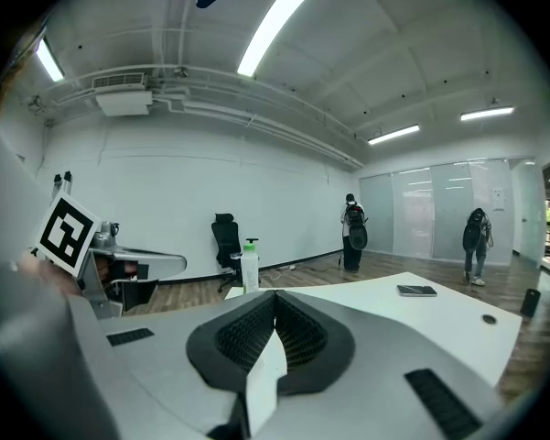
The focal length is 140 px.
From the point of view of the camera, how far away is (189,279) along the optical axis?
2064 mm

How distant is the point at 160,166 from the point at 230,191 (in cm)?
127.3

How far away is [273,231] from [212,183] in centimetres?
146.9

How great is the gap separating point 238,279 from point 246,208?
1.259 metres

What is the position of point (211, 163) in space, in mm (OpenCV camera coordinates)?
(-1113, -992, 2217)

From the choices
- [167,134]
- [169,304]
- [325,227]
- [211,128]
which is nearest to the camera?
[169,304]

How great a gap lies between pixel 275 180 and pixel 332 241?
2.357 meters

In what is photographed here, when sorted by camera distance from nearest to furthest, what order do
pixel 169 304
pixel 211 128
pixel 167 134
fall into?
pixel 169 304, pixel 167 134, pixel 211 128

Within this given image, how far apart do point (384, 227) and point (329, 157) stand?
2.649 meters

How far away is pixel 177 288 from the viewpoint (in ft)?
6.103

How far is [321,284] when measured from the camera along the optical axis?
6.874 ft

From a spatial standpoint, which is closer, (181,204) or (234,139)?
(181,204)

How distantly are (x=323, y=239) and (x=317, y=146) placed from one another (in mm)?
2341

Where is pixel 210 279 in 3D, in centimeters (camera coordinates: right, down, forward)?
(-116.3, 105.4, 223.1)

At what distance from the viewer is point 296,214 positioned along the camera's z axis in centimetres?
308.9

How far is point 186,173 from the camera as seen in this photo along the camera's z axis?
2023 mm

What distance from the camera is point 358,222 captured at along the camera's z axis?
2.301m

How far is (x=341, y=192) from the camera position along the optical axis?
3.906 metres

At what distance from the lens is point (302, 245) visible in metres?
3.191

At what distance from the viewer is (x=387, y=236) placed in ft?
11.022

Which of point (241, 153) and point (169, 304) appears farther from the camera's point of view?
point (241, 153)

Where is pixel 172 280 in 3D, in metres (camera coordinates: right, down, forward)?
(-1.754, 1.037, 1.935)

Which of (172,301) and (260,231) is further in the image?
(260,231)
